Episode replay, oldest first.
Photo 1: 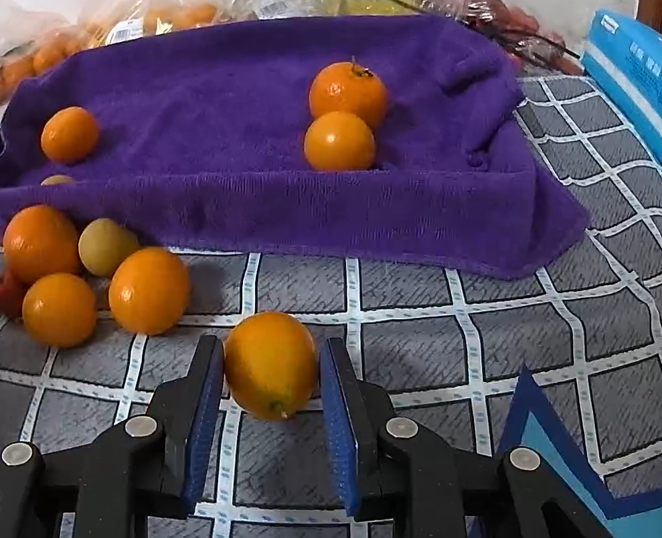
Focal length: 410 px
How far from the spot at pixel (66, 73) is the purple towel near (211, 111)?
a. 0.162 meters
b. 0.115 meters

a

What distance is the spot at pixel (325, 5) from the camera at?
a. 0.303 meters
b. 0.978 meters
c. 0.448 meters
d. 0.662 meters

a

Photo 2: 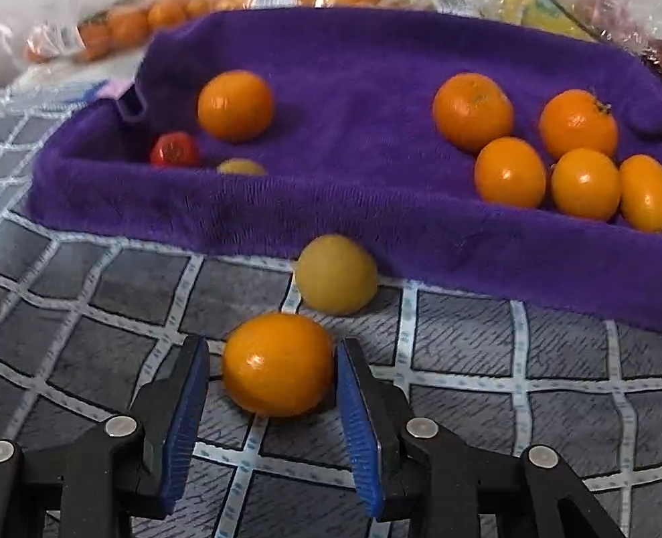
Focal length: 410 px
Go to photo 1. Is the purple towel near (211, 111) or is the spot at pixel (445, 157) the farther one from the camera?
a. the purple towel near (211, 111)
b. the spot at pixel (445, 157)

a

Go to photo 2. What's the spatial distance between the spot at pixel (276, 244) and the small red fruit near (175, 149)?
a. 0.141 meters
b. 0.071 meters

b

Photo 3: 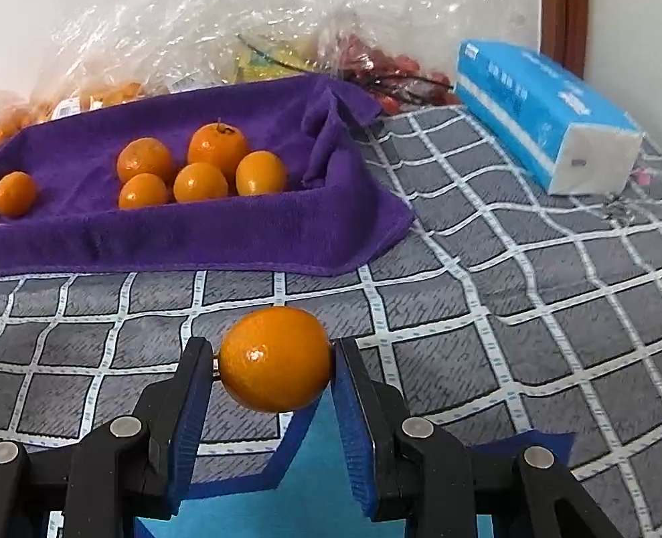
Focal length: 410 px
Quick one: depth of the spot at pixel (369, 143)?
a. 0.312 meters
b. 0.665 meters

a

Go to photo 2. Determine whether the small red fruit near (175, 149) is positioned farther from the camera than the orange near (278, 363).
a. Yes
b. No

a

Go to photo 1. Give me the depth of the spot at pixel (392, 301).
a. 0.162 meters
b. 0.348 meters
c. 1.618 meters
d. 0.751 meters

a

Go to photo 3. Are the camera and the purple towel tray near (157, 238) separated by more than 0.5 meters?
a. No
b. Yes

a

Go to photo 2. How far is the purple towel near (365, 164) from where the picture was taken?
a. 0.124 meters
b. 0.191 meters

b

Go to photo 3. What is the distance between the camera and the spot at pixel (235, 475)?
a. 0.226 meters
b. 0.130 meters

b

